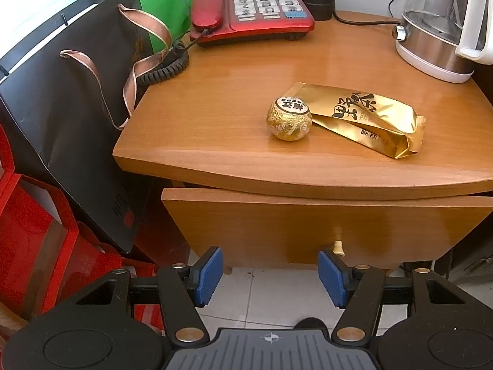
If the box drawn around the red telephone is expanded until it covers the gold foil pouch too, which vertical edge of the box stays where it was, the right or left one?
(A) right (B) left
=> (B) left
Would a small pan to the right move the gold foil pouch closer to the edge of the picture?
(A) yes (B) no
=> (B) no
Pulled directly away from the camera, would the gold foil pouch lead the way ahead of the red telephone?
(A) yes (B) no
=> (B) no
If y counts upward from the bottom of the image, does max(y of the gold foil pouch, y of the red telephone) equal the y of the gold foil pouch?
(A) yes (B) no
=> (B) no
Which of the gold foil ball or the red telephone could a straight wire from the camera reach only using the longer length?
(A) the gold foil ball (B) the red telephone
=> (B) the red telephone
